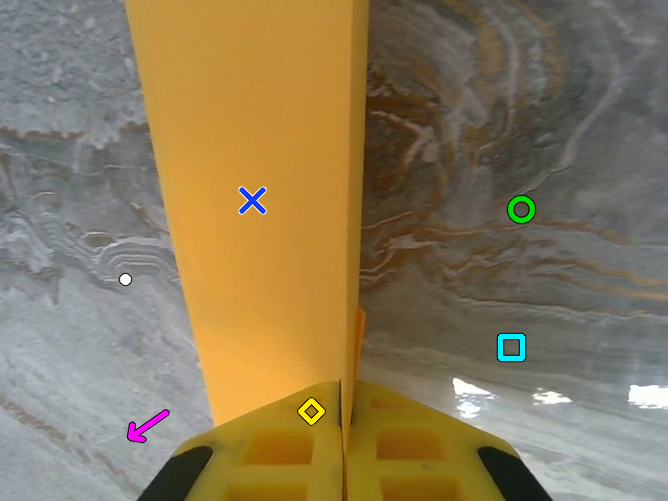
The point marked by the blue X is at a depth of 114 mm.
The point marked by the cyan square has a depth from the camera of 96 mm.
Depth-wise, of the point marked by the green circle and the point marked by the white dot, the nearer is the point marked by the green circle.
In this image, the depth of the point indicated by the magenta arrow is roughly 164 mm.
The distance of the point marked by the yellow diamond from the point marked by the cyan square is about 51 mm.
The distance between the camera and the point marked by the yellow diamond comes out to 74 mm.
